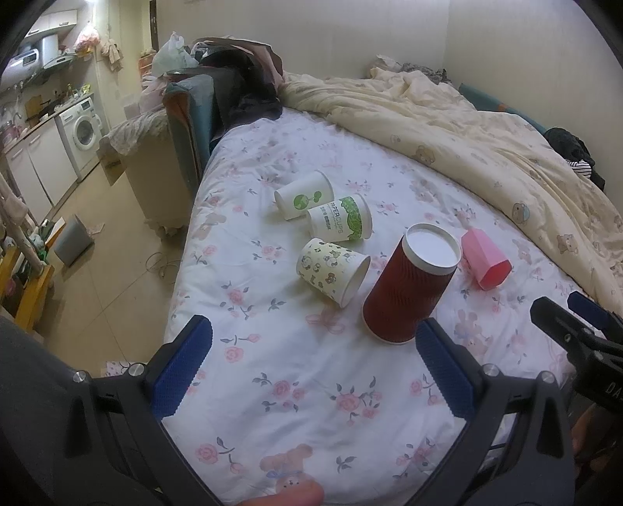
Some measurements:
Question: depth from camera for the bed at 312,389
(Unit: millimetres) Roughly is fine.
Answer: approx. 217 millimeters

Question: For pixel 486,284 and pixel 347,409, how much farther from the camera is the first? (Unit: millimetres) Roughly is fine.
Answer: approx. 106 millimeters

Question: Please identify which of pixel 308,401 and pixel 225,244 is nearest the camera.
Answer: pixel 308,401

